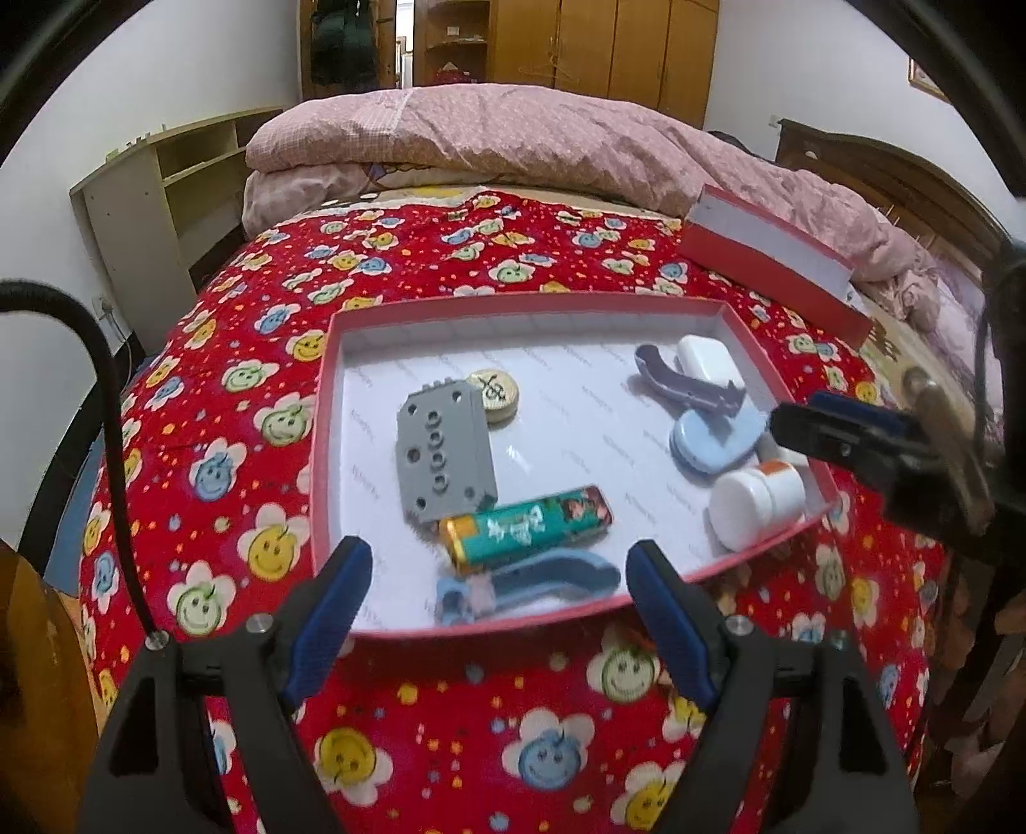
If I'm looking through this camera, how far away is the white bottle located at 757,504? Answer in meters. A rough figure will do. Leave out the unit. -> 0.15
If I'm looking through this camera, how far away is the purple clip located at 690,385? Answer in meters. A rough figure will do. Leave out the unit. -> 0.22
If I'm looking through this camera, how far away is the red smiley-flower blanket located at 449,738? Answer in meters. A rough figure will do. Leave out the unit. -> 0.13
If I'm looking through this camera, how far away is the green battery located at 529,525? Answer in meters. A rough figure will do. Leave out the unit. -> 0.16
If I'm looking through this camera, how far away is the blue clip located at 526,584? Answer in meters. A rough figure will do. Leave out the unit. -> 0.16
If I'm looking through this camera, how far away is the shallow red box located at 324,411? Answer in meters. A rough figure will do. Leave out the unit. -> 0.18
